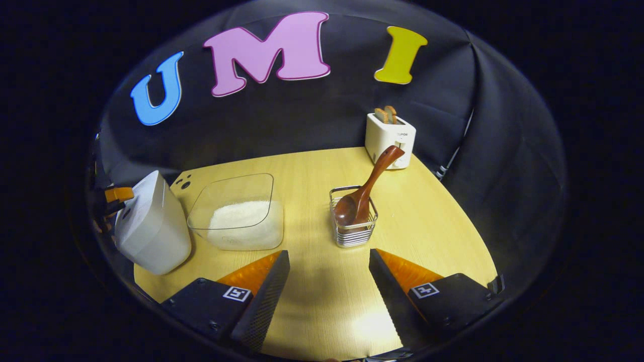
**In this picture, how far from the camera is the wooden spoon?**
27.9 centimeters

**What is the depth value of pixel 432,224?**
33.2 centimeters

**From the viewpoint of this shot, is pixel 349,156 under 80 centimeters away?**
Yes

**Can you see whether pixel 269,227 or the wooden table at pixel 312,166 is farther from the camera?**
The wooden table at pixel 312,166

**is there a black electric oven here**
No

